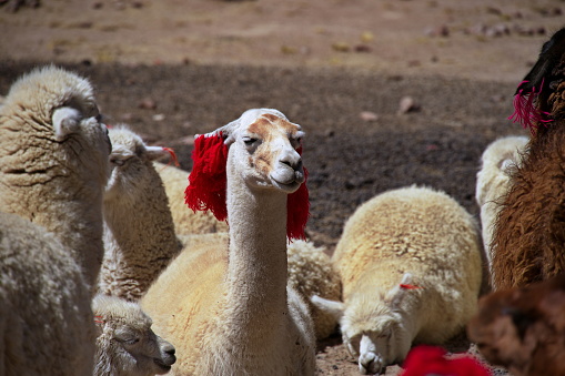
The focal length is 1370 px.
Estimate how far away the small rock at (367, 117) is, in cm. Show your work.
Endpoints: (359, 115), (378, 117)
Real span ≈ 32.1 cm
Span in the image = √((378 - 359)² + (117 - 115)²) = 19 px
Distance = focal length × real span / span in the image = 1370 × 32.1 / 19 = 2314.6 cm
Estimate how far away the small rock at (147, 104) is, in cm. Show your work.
Endpoints: (138, 105), (156, 106)
Real span ≈ 31.3 cm
Span in the image = √((156 - 138)² + (106 - 105)²) = 18 px
Distance = focal length × real span / span in the image = 1370 × 31.3 / 18 = 2382.3 cm
